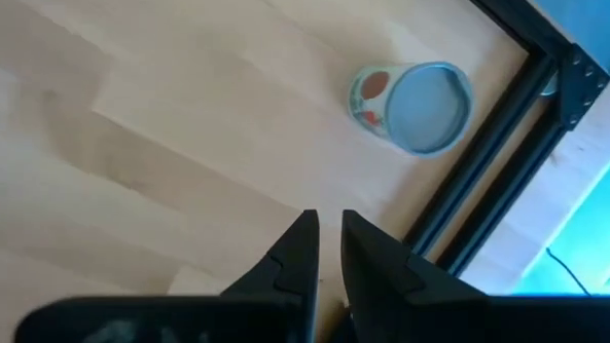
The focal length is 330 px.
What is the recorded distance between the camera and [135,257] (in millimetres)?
304

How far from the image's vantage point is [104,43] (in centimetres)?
24.6

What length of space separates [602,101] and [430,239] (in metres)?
0.230

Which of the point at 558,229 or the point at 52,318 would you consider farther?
the point at 558,229

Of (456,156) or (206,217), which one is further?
(456,156)

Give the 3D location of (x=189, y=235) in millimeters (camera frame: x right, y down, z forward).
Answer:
(-106, 59, 308)

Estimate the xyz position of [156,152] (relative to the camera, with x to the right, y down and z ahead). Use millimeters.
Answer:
(-124, -16, 279)

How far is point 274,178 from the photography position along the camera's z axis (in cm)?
30.6

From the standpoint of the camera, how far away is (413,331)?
0.183 feet

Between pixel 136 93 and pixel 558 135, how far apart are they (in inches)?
15.51

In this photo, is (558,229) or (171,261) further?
(558,229)

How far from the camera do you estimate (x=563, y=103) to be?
316 millimetres

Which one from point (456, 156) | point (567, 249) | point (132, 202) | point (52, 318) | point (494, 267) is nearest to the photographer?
point (52, 318)

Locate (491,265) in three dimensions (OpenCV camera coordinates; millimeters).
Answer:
(216, 109, 385)

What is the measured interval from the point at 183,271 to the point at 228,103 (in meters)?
0.166

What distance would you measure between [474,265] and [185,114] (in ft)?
1.131

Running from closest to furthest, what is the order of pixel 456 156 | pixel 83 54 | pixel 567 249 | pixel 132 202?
1. pixel 83 54
2. pixel 132 202
3. pixel 456 156
4. pixel 567 249

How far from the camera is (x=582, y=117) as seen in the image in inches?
13.65

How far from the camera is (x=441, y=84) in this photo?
0.225 m

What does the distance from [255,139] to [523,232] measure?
12.70 inches

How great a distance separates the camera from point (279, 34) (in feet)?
0.880

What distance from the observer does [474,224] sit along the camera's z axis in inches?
13.89

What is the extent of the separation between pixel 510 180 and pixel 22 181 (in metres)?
0.444
